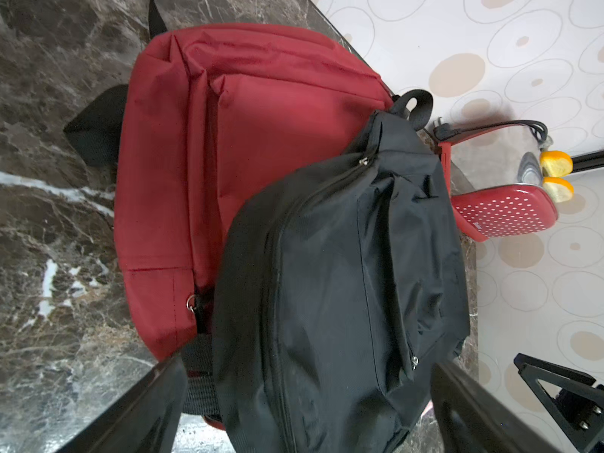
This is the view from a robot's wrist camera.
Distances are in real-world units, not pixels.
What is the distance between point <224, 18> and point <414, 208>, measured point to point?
33.0 cm
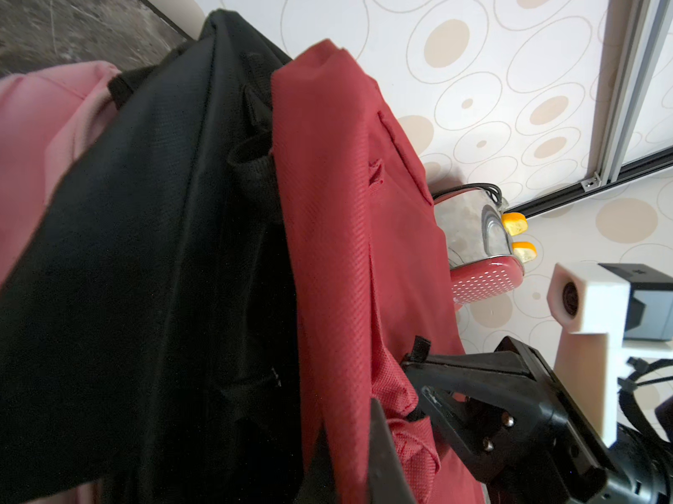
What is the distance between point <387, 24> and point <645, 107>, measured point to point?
51.0 cm
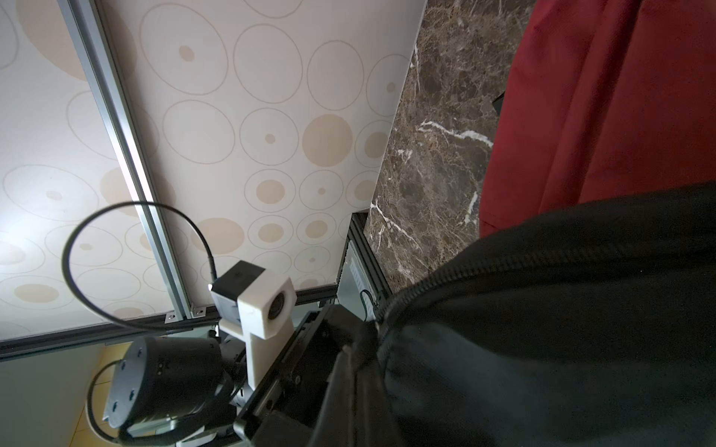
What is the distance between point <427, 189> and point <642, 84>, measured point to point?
25.0 cm
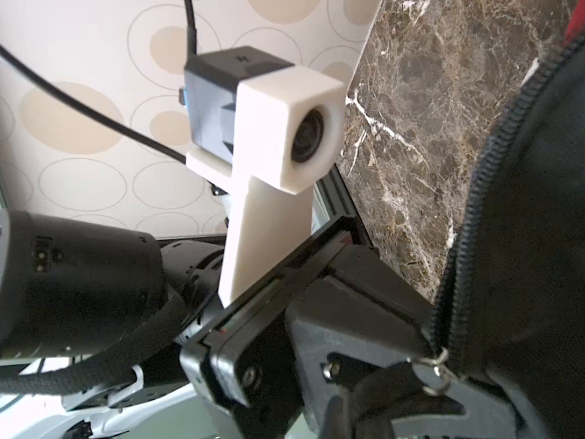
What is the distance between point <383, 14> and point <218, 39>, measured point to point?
20.9 cm
